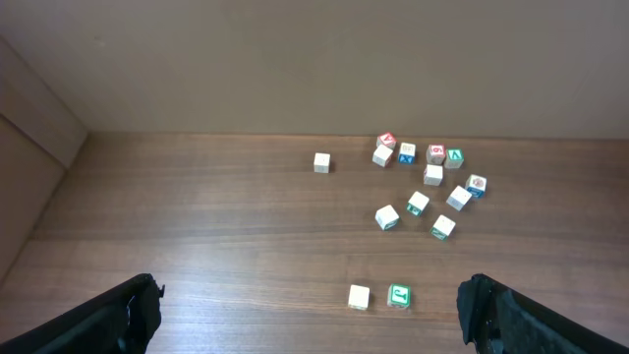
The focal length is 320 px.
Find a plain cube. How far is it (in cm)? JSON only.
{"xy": [359, 296], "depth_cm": 51.5}
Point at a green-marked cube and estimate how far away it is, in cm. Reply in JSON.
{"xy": [398, 294], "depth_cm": 51.4}
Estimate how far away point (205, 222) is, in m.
0.633
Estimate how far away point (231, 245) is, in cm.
60.4
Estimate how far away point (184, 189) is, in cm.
67.9
